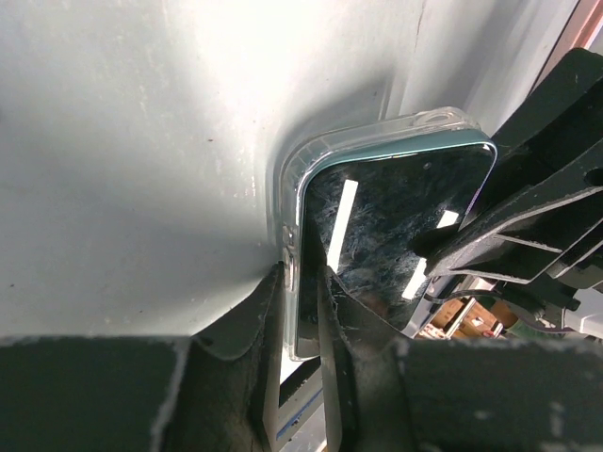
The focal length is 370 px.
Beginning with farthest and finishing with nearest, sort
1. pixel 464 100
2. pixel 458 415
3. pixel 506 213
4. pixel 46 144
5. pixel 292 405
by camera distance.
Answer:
pixel 292 405
pixel 464 100
pixel 506 213
pixel 46 144
pixel 458 415

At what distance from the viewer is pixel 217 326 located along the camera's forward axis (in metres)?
0.085

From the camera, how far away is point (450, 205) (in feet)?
0.493

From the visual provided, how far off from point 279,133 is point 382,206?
0.050m

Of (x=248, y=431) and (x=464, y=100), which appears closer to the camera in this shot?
(x=248, y=431)

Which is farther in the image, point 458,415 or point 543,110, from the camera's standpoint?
point 543,110

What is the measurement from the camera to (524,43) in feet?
0.809

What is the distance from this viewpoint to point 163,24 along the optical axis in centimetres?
6.5

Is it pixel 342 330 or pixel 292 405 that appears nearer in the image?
pixel 342 330

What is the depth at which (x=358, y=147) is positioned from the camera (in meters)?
0.115

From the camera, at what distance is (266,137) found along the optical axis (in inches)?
4.04

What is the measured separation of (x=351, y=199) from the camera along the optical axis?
0.126m

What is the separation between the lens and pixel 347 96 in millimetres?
122

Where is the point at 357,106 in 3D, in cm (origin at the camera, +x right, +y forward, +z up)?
(1.9, 13.0, 4.3)

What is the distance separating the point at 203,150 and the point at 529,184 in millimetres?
158

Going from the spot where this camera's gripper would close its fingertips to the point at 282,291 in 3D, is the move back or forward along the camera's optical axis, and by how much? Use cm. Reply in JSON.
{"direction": "back", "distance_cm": 1.9}

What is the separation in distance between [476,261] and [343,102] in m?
0.111

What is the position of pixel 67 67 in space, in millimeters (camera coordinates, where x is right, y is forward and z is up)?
(-38, 58, 26)

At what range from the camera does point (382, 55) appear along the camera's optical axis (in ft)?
0.405

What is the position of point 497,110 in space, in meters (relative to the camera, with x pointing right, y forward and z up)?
(0.153, 0.291, 0.094)

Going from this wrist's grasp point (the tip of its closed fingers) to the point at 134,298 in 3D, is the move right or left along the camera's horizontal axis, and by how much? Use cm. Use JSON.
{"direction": "left", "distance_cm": 4.4}

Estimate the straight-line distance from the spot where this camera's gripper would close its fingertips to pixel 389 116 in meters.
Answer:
0.075

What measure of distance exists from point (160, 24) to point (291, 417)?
0.330 metres

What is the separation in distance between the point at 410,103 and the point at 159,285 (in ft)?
0.416

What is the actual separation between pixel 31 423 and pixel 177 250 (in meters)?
0.072

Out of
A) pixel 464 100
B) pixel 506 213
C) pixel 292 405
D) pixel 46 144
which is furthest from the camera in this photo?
pixel 292 405

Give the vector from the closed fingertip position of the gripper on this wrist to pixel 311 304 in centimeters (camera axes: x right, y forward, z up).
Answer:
(0.5, 1.4, -1.6)
